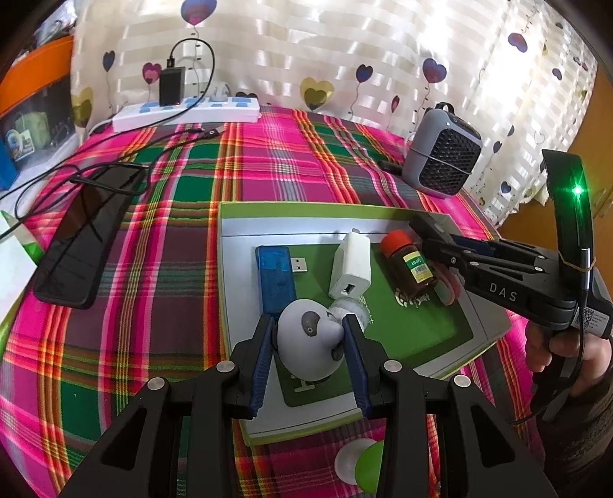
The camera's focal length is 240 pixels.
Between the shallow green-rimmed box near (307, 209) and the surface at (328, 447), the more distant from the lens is the shallow green-rimmed box near (307, 209).
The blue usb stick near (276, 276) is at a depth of 14.9 centimetres.
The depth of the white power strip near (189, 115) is 28.3 centimetres.
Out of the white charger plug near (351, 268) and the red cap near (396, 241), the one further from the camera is the red cap.
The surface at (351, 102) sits 42.1 centimetres from the camera.
